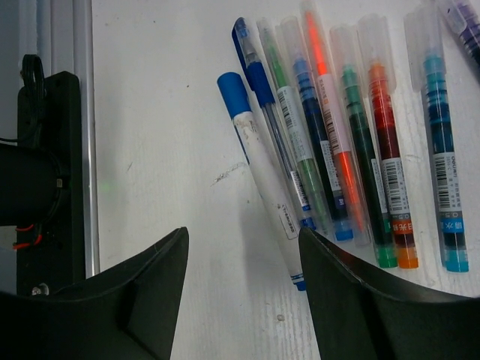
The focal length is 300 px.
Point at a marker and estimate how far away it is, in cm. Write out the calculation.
Location: (271, 187)
Opposite edges: (255, 185), (278, 176)
Apparent size = sqrt((278 - 255)**2 + (185 - 176)**2) = 25 px
Physical size ~ 1.5 cm
Depth = focal length * physical size / apparent size = 300 * 1.5 / 25 = 18.0 cm
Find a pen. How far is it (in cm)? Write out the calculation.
Location: (372, 26)
Opposite edges: (370, 15), (407, 267)
Apparent size = sqrt((407 - 370)**2 + (267 - 15)**2) = 255 px
Physical size ~ 14.5 cm
Depth = focal length * physical size / apparent size = 300 * 14.5 / 255 = 17.1 cm
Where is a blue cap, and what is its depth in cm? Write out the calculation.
Location: (230, 84)
Opposite edges: (222, 98), (245, 89)
Apparent size = sqrt((245 - 222)**2 + (98 - 89)**2) = 25 px
Physical size ~ 1.6 cm
Depth = focal length * physical size / apparent size = 300 * 1.6 / 25 = 19.2 cm
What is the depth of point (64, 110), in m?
0.25
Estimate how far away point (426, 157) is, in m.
0.16
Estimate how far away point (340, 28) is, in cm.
17.9
